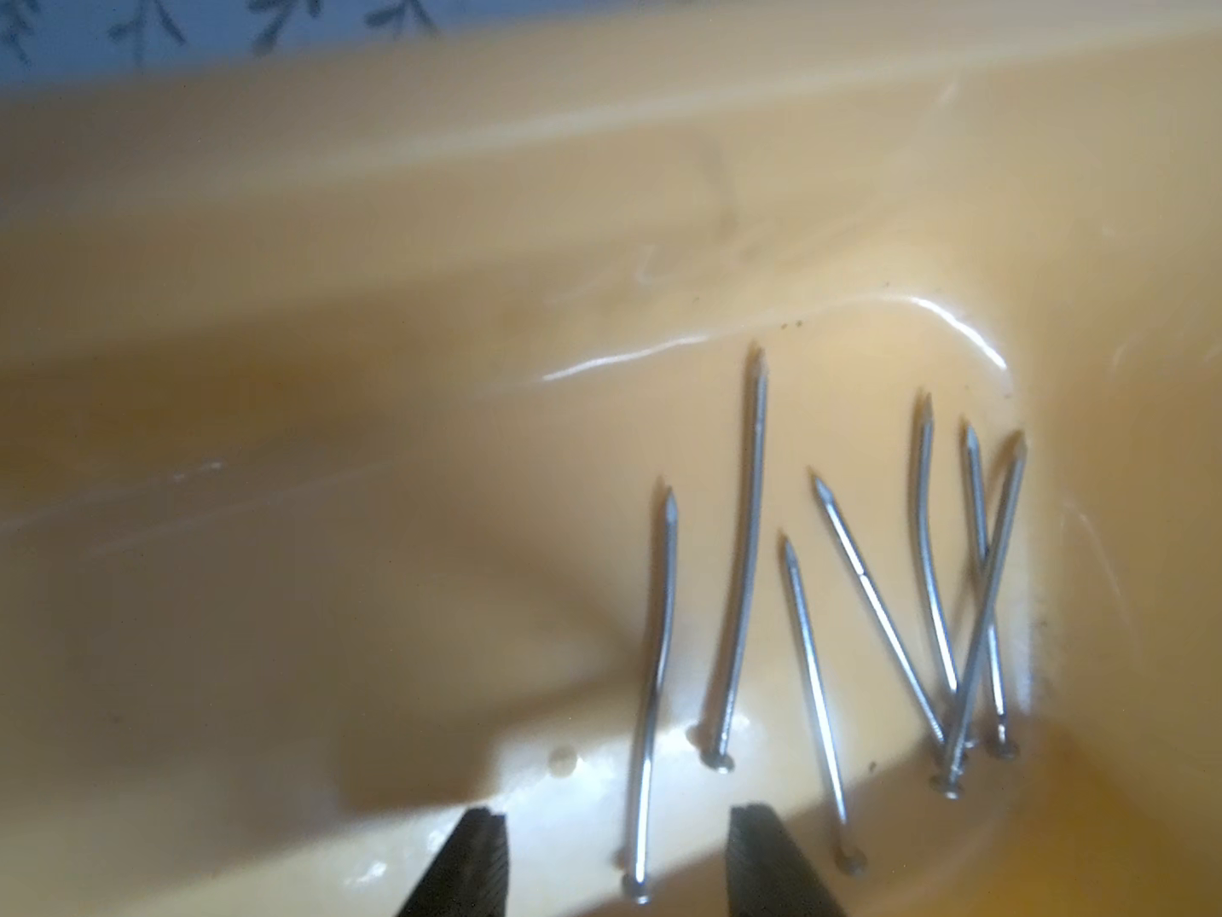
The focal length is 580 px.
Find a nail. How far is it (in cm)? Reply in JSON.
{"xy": [636, 883], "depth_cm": 11.4}
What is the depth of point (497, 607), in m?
0.096
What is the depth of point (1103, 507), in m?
0.111
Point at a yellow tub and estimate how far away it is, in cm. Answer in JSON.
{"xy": [266, 364], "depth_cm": 8.0}
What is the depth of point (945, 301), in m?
0.108
